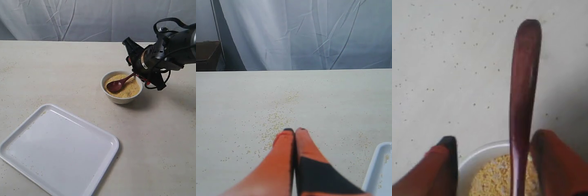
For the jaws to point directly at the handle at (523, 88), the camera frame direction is up.
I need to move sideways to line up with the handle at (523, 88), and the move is 13 millimetres to the right.
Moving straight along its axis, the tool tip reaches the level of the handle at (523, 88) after 17 millimetres.
